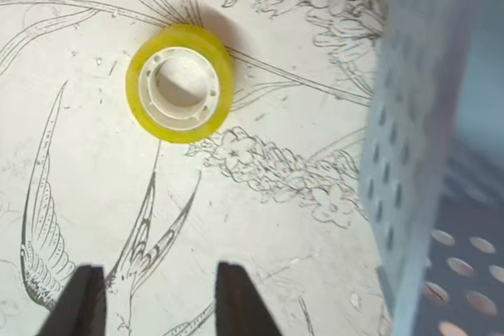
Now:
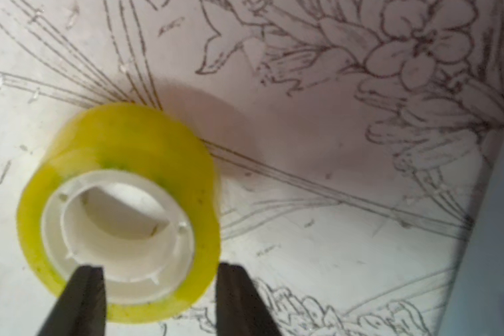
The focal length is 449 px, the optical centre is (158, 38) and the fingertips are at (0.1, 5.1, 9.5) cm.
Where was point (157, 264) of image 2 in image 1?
[198, 110]
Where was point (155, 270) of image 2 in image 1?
[196, 112]
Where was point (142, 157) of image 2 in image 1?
[194, 43]
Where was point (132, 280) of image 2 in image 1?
[183, 118]
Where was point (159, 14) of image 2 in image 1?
out of view
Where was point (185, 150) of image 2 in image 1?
[217, 47]
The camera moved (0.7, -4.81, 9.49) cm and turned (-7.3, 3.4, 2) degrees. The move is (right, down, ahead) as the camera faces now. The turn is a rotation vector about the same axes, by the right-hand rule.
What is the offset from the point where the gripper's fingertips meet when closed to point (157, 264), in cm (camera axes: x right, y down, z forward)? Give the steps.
In image 1: (198, 110)
Lens distortion: small
Corrected for the turn = (198, 110) rotated by (7.3, -3.4, -2) degrees = (172, 51)
Disparity in y = 51 - 264 = -213 px
Pixels from centre = 51 - 38 = 13 px
Depth = (focal length * move down - pixels from centre * move ahead) / disparity = (449 * (-4.81) - 13 * 9.49) / (-213) = (-2159.69 - 123.37) / (-213) = -2283.06 / (-213) = 10.7 cm
Right of the camera: about 0.0 cm
Down from the camera: about 5.0 cm
From the fingertips = (right, down, depth) - fingertips = (0.0, 5.0, 10.7) - (0.1, 5.1, 9.5) = (-0.1, -0.1, 1.2) cm
If I closed now, would that point be between the fingertips? maybe
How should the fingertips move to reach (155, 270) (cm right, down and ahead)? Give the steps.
In image 1: (196, 112)
Lens distortion: small
Corrected for the turn = (196, 112) rotated by (7.3, -3.4, -2) degrees = (170, 53)
Disparity in y = 53 - 270 = -217 px
Pixels from centre = 53 - 38 = 15 px
Depth = (focal length * move down - pixels from centre * move ahead) / disparity = (449 * (-4.81) - 15 * 9.49) / (-217) = (-2159.69 - 142.35) / (-217) = -2302.04 / (-217) = 10.6 cm
Right of the camera: about -0.1 cm
Down from the camera: about 5.1 cm
From the fingertips = (right, down, depth) - fingertips = (-0.1, 5.1, 10.6) - (0.1, 5.1, 9.5) = (-0.2, 0.0, 1.1) cm
If I closed now, would that point be between the fingertips? maybe
